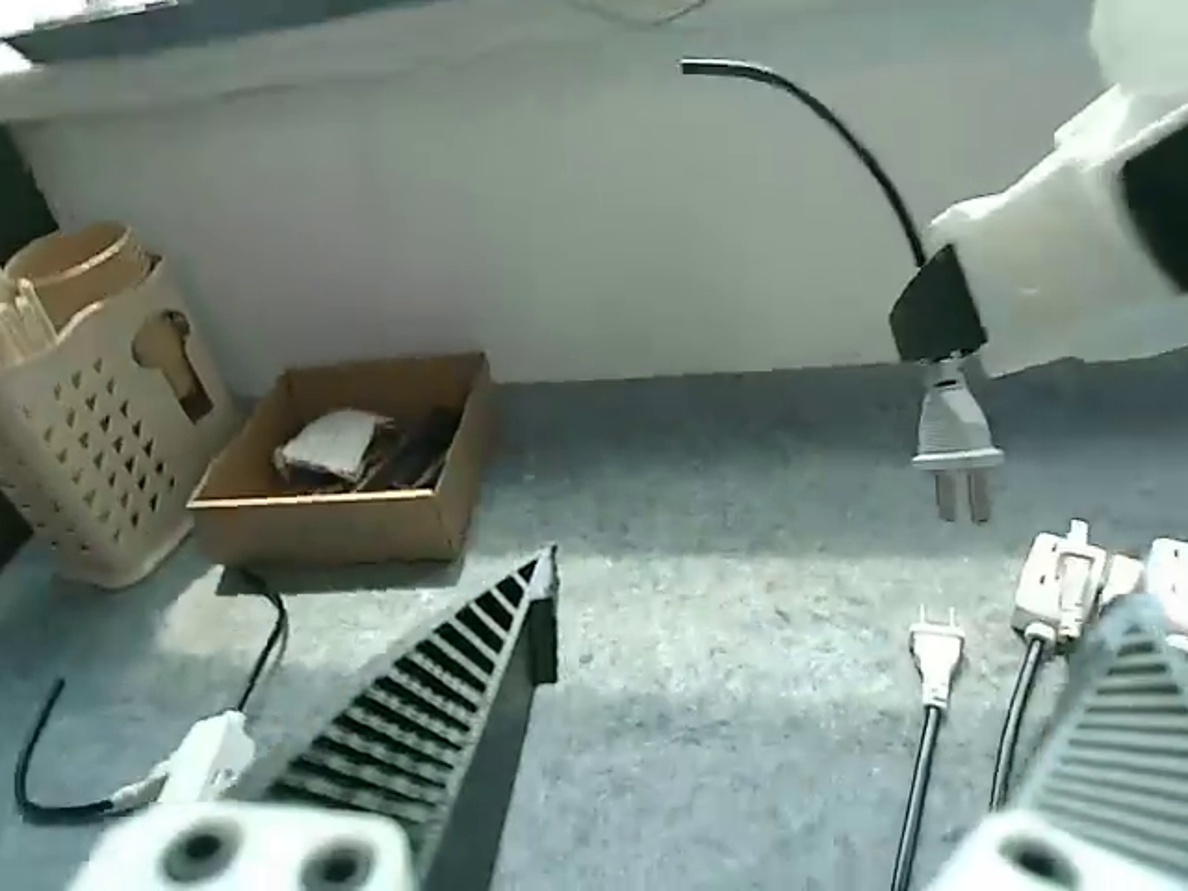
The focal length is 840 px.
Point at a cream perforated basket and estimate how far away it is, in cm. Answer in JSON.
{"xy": [93, 427], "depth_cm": 47.6}
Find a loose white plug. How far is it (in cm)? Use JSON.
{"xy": [932, 654], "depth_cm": 36.9}
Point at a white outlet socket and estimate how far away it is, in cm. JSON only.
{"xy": [1062, 581], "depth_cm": 36.9}
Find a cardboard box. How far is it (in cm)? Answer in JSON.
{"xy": [355, 466], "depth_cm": 52.4}
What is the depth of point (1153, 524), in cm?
42.0
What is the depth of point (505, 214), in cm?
54.0
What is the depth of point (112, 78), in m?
0.479
